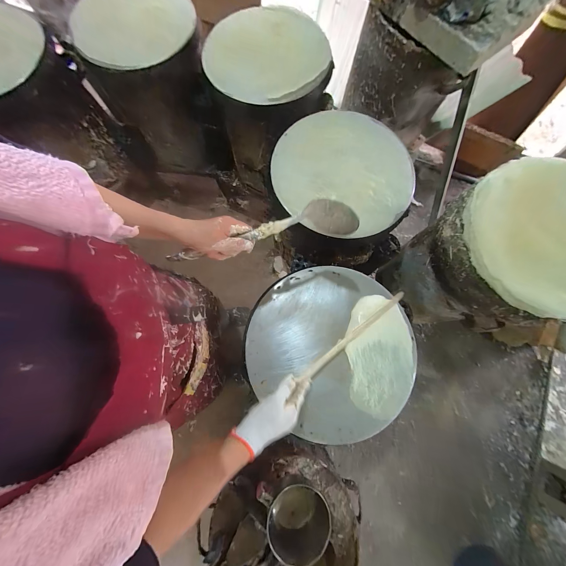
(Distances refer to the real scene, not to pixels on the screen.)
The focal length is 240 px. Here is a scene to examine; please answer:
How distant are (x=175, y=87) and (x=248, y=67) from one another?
27.7cm

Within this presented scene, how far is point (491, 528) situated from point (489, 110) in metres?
2.154

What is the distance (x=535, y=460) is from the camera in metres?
1.256

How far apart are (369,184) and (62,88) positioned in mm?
1190

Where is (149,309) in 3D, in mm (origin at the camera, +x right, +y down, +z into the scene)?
(-159, 31, 289)

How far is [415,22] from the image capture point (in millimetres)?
651

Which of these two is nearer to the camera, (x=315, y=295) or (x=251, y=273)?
(x=315, y=295)

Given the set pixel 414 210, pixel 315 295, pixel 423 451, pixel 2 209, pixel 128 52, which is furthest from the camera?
pixel 414 210

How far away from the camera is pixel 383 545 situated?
1229mm

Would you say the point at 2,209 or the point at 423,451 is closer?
the point at 2,209

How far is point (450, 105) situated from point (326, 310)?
128.7 centimetres

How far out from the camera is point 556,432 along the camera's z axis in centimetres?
130.0

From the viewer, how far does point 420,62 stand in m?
0.690

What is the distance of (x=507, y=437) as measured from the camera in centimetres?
129.8

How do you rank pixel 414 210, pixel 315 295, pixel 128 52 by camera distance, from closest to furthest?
pixel 315 295 < pixel 128 52 < pixel 414 210

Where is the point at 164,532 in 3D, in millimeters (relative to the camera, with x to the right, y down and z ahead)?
(-148, 310, 302)

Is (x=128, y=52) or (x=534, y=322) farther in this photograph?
(x=128, y=52)

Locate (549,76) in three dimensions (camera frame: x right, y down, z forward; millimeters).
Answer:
(1195, -924, 1089)

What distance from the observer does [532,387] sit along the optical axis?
133.3 cm

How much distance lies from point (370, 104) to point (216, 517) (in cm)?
134.7

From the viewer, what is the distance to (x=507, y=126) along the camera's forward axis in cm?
131.3

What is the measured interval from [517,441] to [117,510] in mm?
1886

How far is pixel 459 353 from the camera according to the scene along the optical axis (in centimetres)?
143.2
